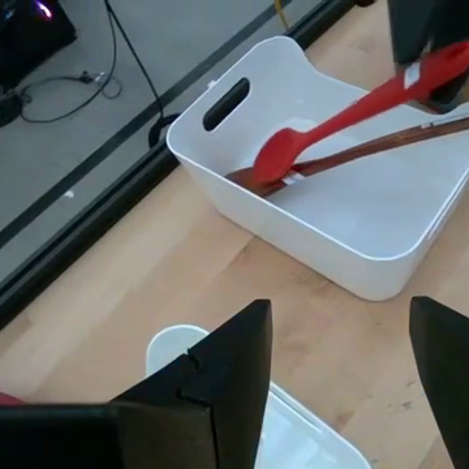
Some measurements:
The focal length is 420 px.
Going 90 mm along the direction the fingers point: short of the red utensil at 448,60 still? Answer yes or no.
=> yes
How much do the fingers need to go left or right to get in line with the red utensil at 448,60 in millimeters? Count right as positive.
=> 70
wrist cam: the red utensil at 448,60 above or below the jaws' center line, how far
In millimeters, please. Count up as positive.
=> 69
